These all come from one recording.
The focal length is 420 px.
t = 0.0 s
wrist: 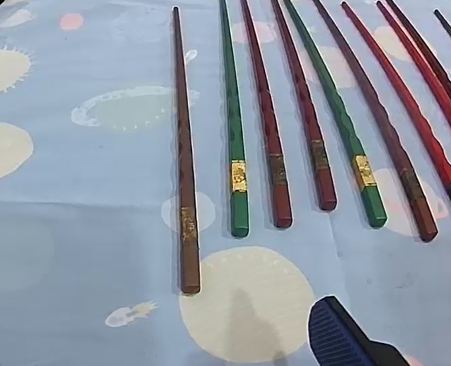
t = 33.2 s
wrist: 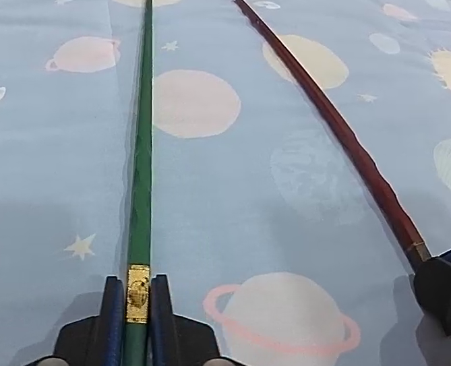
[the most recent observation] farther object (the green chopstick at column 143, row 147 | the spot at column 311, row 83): The spot at column 311, row 83.
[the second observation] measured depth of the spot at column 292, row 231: 0.155 m.
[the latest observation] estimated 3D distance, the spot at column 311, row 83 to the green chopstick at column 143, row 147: 0.102 m.
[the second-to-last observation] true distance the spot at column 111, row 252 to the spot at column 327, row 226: 0.098 m.
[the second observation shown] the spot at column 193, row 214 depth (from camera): 0.152 m.
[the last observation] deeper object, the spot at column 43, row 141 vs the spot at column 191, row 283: The spot at column 43, row 141.
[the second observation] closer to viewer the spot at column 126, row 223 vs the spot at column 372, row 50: The spot at column 126, row 223.
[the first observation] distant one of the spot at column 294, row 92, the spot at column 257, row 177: The spot at column 294, row 92.
